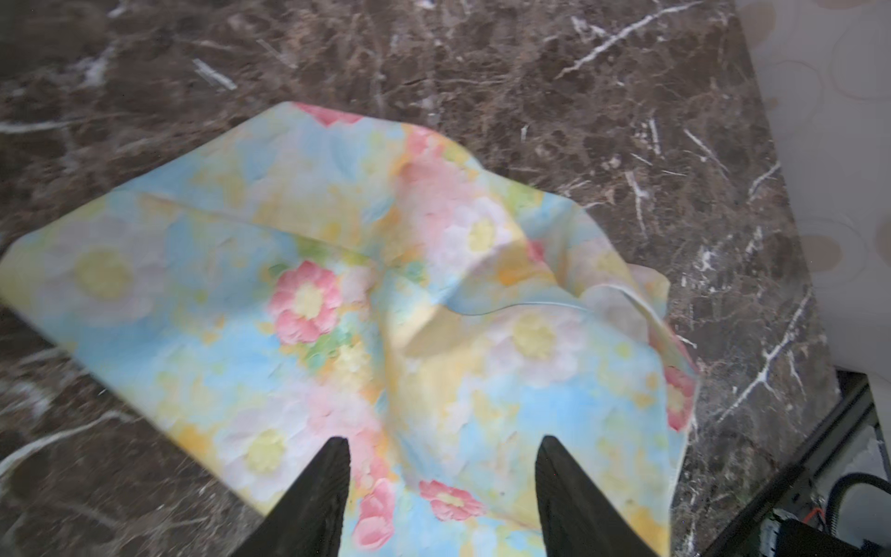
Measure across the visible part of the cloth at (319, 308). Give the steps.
True size ≈ 31.0 cm
Endpoints: (100, 198), (674, 487)
Size in pixels = sqrt((674 - 100)^2 + (487 - 198)^2) = 643 px
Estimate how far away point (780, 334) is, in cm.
40.0
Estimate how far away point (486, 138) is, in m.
0.269
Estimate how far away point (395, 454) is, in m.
0.215
